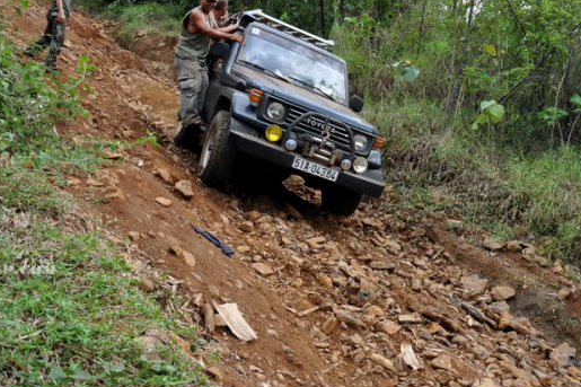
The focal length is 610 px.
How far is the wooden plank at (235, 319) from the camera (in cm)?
347.5
